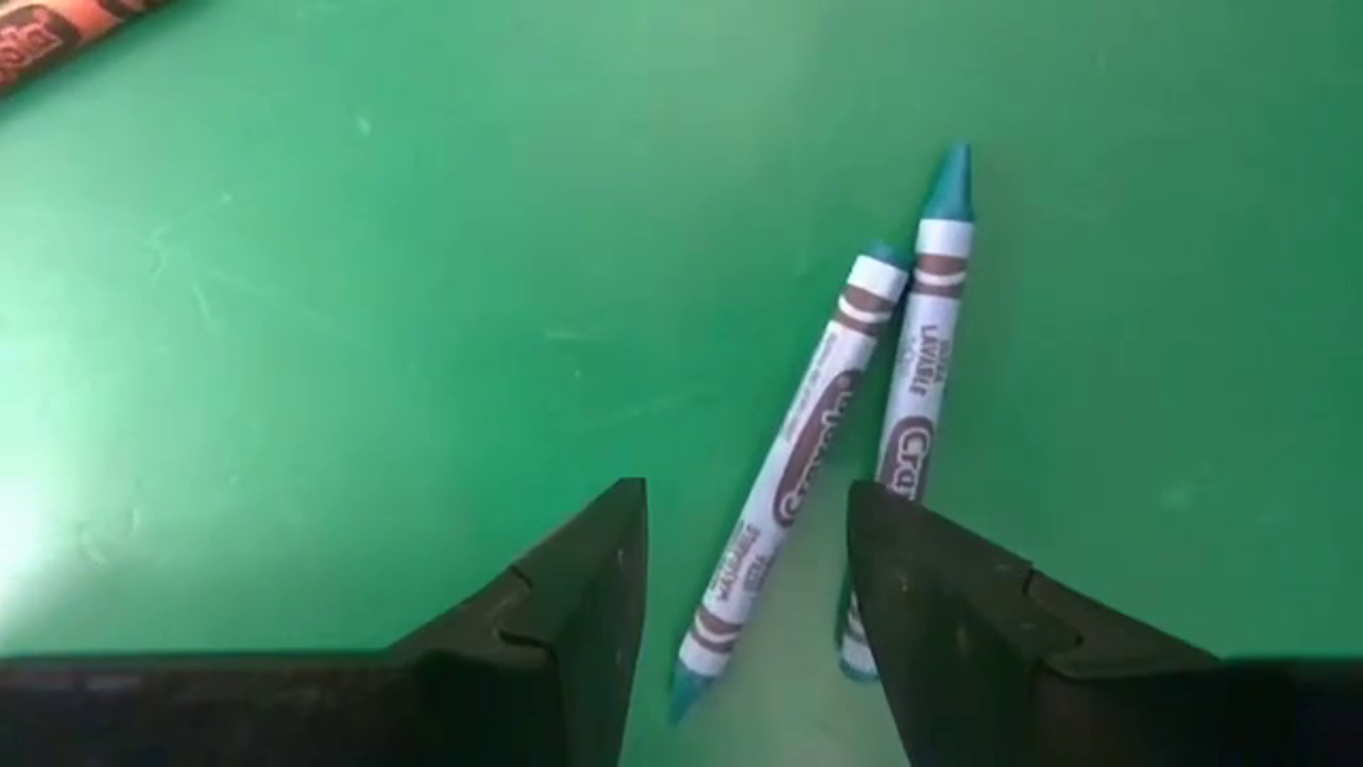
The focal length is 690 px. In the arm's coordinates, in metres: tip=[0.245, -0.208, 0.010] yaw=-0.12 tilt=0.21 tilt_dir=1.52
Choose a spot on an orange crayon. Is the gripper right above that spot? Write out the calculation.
Orange crayon: at (50, 35)
Spot straight below the gripper: (749, 499)
Error right in the image ≈ -0.110 m
Error up in the image ≈ 0.074 m
Image right, in the arm's axes = (cos(yaw), sin(yaw)) = (cos(-0.12), sin(-0.12)) = (0.993, -0.120)
Image up, in the arm's axes = (-sin(yaw), cos(yaw)) = (0.120, 0.993)
Move = error right × image right + error up × image up = -0.110 × (0.993, -0.120) + 0.074 × (0.120, 0.993) = (-0.100, 0.087) m
New position = tip + move = (0.245, -0.208) + (-0.100, 0.087) = (0.145, -0.121) m
Distance to move = √((-0.100)² + 0.087²) = 0.133 m
Lined up (within 0.02 m)? 0.133 ≥ 0.02, so no
